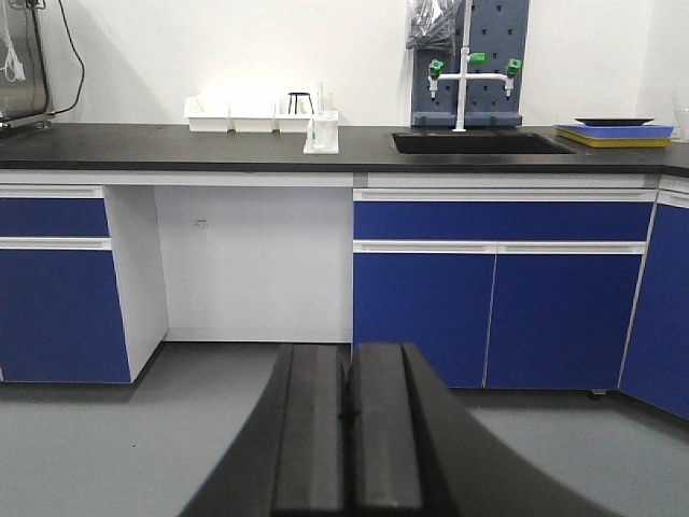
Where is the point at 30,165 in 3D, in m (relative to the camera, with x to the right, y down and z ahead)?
(-0.811, -0.197, 1.397)

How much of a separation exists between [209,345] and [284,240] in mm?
513

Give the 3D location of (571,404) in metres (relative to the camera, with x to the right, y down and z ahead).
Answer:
(0.686, 0.494, 1.626)

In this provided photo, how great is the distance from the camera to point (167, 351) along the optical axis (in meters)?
1.956

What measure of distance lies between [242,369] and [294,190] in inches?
25.30

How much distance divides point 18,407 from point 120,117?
3.577 ft

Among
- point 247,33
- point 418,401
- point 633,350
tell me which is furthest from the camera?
point 247,33

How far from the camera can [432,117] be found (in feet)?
6.375

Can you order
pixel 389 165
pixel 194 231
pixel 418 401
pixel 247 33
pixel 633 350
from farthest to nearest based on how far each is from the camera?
pixel 247 33, pixel 194 231, pixel 633 350, pixel 389 165, pixel 418 401

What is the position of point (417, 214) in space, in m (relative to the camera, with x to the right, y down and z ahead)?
(0.196, -0.070, 1.425)

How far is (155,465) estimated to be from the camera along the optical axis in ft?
4.626

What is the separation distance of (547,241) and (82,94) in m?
1.761

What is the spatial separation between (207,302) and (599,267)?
4.202 ft

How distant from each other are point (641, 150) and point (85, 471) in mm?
1737

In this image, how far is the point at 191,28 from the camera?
1.978m

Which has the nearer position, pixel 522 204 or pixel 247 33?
pixel 522 204

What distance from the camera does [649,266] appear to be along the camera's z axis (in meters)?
1.434

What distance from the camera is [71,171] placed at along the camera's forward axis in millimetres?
1403

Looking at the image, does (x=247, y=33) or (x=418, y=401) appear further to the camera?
(x=247, y=33)

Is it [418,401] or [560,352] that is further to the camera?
[560,352]

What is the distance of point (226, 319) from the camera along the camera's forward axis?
6.384ft

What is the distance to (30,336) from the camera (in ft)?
5.161

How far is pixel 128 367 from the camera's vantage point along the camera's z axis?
1.609m
